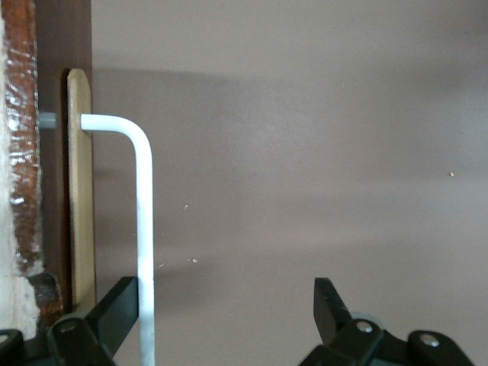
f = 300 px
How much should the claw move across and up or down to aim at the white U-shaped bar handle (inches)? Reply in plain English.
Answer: Just 2.4 inches to the left and 3.7 inches up.
